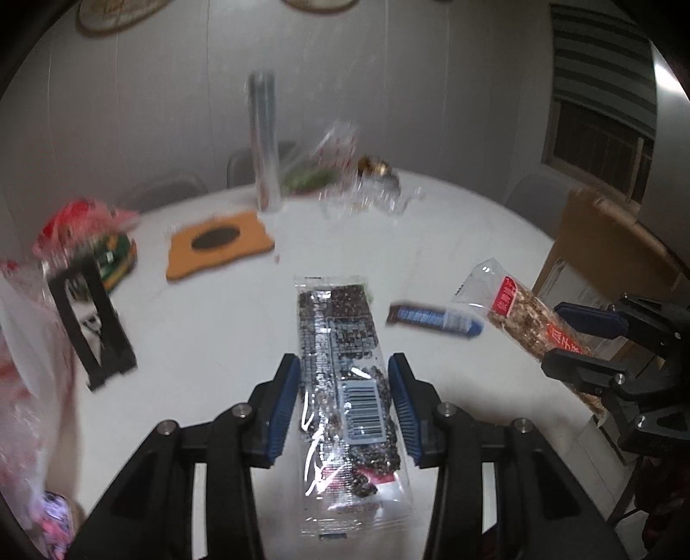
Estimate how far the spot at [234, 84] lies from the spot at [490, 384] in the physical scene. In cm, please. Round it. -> 120 centimetres
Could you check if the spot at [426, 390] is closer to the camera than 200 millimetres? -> yes
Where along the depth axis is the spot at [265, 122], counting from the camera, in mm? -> 406 millimetres
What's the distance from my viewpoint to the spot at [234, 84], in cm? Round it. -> 74 centimetres
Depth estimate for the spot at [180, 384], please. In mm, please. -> 217 millimetres
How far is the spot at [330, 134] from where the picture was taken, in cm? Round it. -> 49 centimetres
